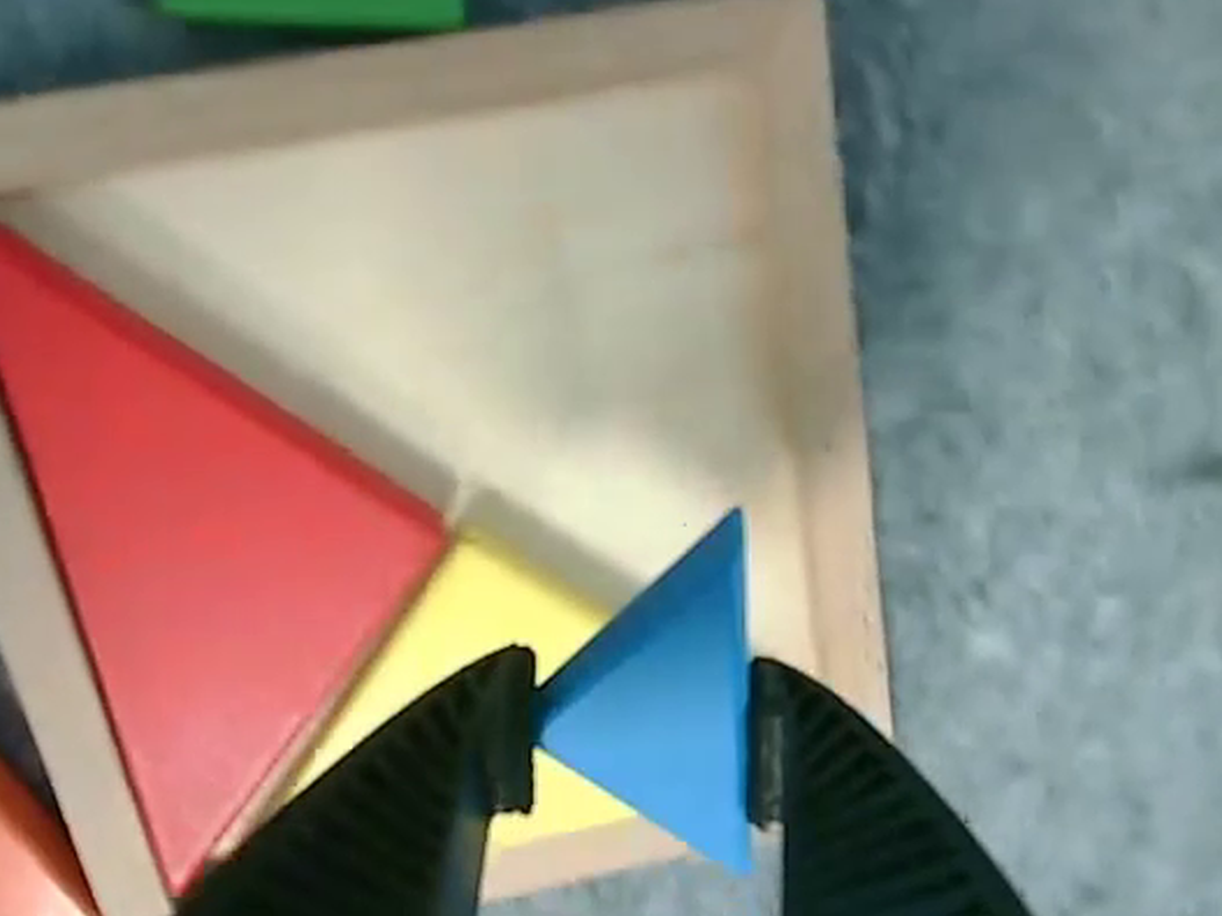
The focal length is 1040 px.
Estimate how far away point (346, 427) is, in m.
0.143
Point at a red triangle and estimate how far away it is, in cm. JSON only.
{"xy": [233, 553], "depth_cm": 13.9}
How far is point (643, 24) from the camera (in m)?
0.131
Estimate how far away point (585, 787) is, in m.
0.158
